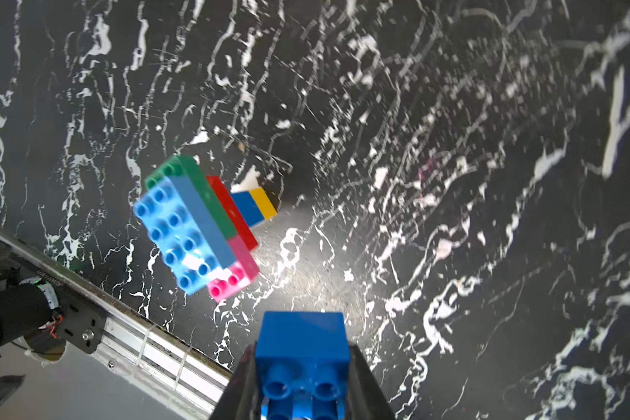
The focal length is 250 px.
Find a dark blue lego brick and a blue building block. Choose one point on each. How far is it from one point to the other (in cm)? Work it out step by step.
Dark blue lego brick: pixel (244, 200), depth ≈ 23.4 cm
Blue building block: pixel (172, 211), depth ≈ 15.0 cm
Gap across the image ≈ 2.4 cm
Depth gap = 23.4 - 15.0 = 8.4 cm
Straight-line distance = sqrt(gap across the image^2 + depth gap^2) = sqrt(2.4^2 + 8.4^2) = 8.7 cm
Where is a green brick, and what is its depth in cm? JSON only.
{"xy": [180, 165], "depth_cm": 16.5}
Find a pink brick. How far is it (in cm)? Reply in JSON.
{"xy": [224, 287], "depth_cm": 16.8}
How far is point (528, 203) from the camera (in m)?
0.229
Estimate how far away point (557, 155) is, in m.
0.220
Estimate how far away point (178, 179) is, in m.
0.153
